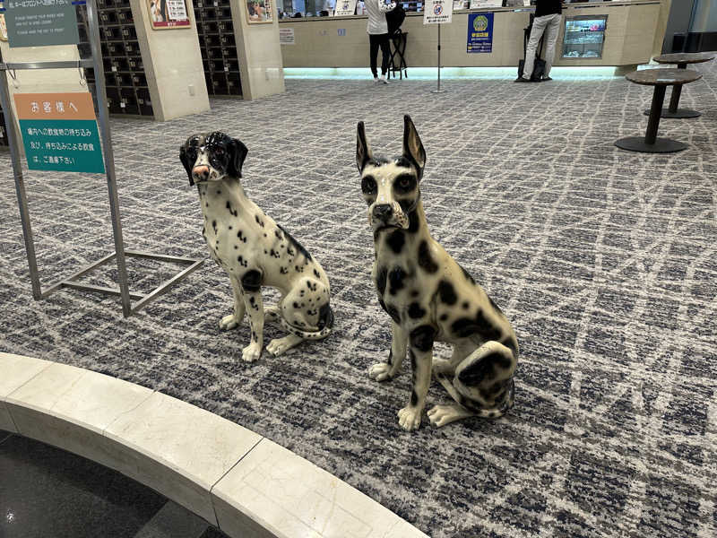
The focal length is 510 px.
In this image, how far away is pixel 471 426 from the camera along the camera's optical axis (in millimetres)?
1549

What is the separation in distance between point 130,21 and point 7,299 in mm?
5145

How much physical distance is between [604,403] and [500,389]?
0.43 m

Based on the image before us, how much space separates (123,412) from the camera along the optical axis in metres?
1.57

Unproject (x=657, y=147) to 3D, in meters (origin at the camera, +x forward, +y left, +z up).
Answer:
(4.25, -2.50, 1.02)

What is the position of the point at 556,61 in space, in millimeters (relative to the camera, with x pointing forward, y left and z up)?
(8383, -3267, 3430)

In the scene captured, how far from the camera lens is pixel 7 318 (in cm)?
221

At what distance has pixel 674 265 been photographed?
2436mm

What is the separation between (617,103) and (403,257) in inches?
236

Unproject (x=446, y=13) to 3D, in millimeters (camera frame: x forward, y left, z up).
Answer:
(6871, -1196, 3455)

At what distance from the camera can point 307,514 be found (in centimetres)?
123

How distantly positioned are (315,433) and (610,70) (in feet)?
29.1

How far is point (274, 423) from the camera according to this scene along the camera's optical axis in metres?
1.59

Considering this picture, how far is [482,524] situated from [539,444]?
1.12 feet

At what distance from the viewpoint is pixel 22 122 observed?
2129 mm

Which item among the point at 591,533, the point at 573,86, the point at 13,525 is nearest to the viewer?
the point at 591,533

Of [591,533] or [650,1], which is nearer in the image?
[591,533]

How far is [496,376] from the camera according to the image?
138 cm

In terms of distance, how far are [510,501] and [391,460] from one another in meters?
0.33

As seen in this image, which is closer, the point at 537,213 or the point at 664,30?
the point at 537,213

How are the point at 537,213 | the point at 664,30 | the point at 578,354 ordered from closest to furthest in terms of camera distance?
the point at 578,354 < the point at 537,213 < the point at 664,30

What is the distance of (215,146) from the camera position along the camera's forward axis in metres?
1.51

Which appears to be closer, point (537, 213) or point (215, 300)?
point (215, 300)
